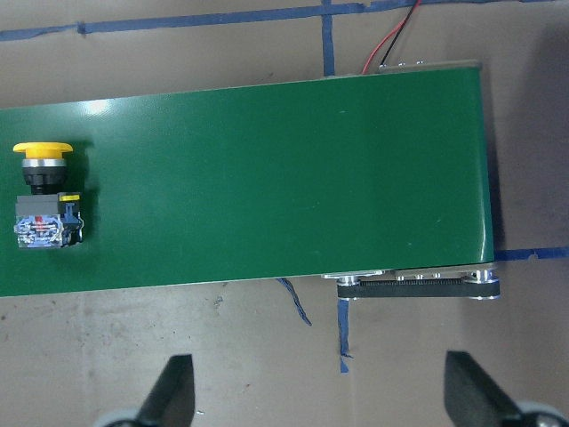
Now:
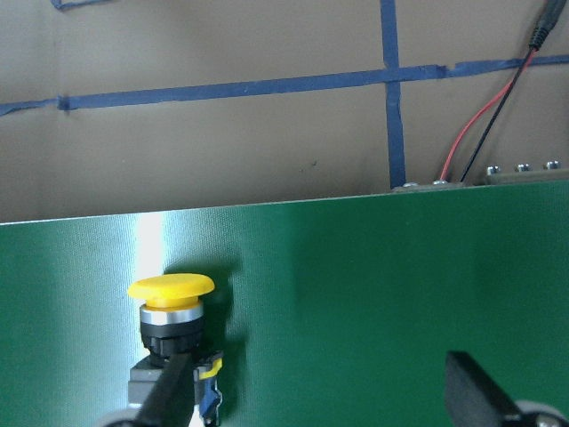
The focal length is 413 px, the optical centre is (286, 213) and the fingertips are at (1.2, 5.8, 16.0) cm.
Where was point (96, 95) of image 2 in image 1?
[106, 22]
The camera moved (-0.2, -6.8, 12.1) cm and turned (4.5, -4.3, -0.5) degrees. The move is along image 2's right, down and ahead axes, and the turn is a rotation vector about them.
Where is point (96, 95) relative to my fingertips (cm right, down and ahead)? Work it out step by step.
Match in image 1: (106, 22)
Lens distortion: small
Corrected for the turn = (106, 22) rotated by (-4.5, 4.3, 0.5) degrees = (148, 63)
Shift in x = 148 − 96 = 52 px
Pixels from centre = 148 − 286 = -138 px
Depth = (focal length × move right − pixels from centre × move ahead) ÷ shift = (413 × (-0.2) − (-138) × 12.1) ÷ 52 = (-82.6 − (-1669.8)) ÷ 52 = 1587.2 ÷ 52 = 30.5 cm
Right of the camera = (x − centre x) × depth ÷ focal length = (96 − 286) × 30.5 ÷ 413 = -14.0 cm
Down from the camera = (y − centre y) × depth ÷ focal length = (95 − 213) × 30.5 ÷ 413 = -8.7 cm
Offset = (right, down, depth) − fingertips = (-14.0, -8.7, 30.5) − (1.2, 5.8, 16.0) = (-15.2, -14.5, 14.5) cm
Would the fingertips close on that exact spot? no
